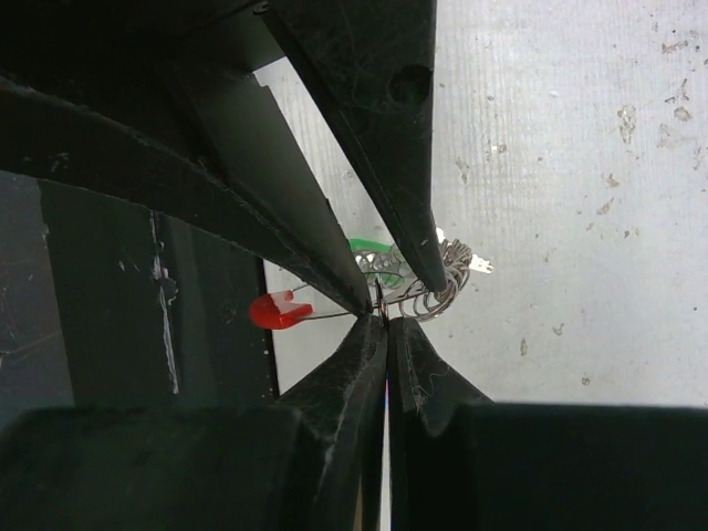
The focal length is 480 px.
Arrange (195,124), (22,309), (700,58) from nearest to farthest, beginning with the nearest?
(195,124) → (700,58) → (22,309)

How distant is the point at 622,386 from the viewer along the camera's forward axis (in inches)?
11.23

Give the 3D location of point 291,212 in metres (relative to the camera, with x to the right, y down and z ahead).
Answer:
(-0.014, -0.012, 0.107)

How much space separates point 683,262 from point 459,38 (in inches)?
7.47

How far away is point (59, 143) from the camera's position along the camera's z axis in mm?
69

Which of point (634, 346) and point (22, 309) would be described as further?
point (22, 309)

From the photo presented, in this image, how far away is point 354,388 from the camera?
87 mm

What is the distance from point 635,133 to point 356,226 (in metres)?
0.174

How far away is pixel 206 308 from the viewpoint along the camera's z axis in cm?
31.4

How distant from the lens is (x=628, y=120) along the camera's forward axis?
26.7cm

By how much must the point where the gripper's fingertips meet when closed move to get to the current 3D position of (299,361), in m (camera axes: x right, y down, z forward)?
(-0.044, 0.043, 0.162)

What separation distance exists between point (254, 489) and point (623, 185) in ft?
0.970

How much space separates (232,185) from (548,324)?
0.247 metres

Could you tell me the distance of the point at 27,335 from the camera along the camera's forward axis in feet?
1.089

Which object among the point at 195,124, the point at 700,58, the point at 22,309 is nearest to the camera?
the point at 195,124

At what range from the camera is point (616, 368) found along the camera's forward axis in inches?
11.21

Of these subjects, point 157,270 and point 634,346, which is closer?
point 634,346

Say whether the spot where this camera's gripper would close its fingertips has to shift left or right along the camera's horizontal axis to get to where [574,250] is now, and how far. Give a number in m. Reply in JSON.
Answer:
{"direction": "right", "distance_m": 0.123}

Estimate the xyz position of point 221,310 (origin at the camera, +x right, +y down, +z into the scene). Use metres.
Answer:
(-0.083, 0.028, 0.313)

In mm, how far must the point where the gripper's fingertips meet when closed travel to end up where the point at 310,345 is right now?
167

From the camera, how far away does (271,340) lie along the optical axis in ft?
1.026

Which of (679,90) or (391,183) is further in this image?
(679,90)

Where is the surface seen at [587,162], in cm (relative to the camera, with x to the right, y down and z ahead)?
(13.9, -6.1, 27.3)

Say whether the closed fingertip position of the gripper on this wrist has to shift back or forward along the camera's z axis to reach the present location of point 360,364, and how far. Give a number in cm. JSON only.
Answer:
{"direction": "back", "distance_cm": 4.9}

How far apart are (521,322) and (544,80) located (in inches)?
5.71

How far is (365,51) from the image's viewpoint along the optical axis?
2.78 inches

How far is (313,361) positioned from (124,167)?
244 millimetres
